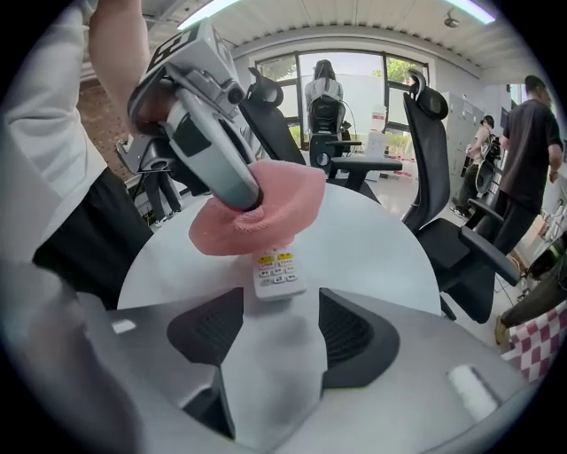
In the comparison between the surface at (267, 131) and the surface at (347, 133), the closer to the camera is the surface at (267, 131).
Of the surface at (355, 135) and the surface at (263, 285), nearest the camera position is the surface at (263, 285).
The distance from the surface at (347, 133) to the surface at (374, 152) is two feet.
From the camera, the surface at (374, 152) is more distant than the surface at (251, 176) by six feet.
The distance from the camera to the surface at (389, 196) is six feet.
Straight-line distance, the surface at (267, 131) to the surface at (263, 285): two feet.
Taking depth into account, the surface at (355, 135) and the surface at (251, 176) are twelve feet apart.
